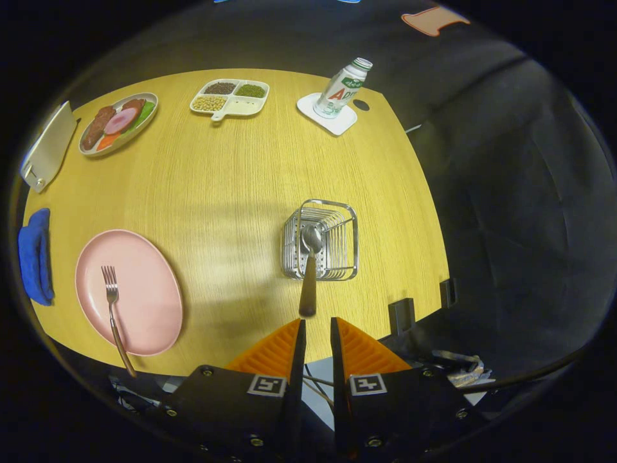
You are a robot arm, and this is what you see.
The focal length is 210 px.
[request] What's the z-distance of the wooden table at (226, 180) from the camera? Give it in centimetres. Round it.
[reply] 32 centimetres
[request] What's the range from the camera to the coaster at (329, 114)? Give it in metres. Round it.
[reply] 0.43 metres
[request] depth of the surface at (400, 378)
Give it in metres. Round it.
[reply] 0.06 metres
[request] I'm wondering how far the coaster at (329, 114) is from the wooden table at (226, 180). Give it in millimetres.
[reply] 316 millimetres
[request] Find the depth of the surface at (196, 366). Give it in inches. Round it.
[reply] 8 inches
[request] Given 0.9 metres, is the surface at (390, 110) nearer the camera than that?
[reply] yes
